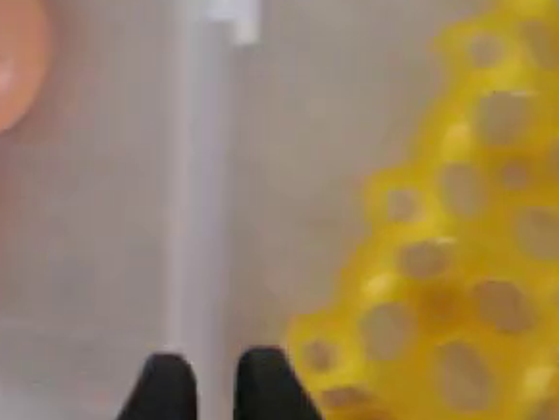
Report the depth value at the spot at pixel (114, 2). Roughly 32.6 centimetres from the viewpoint.
how far the spot at pixel (214, 343) from the spot at pixel (371, 56) Straight line: 10.9 centimetres.
Camera distance of the spot at pixel (122, 87)? Its depth is about 32.4 centimetres.
Let me check the distance from the spot at pixel (114, 2) to the spot at pixel (548, 33). It's about 14.4 centimetres.
How far is the spot at pixel (417, 91) from me, looking through this camera? Looks like 31.3 centimetres.
